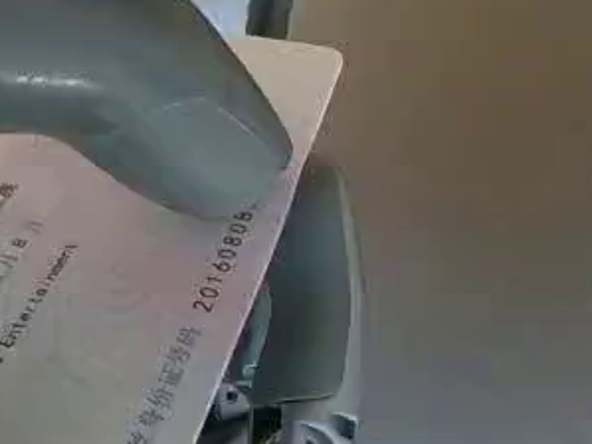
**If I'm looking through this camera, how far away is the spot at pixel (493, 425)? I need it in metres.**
0.195 metres

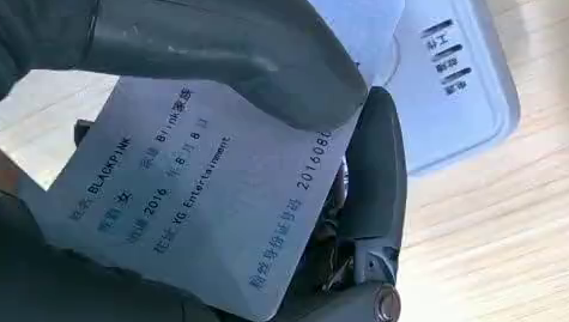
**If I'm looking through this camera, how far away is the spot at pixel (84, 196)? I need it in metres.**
0.118 metres

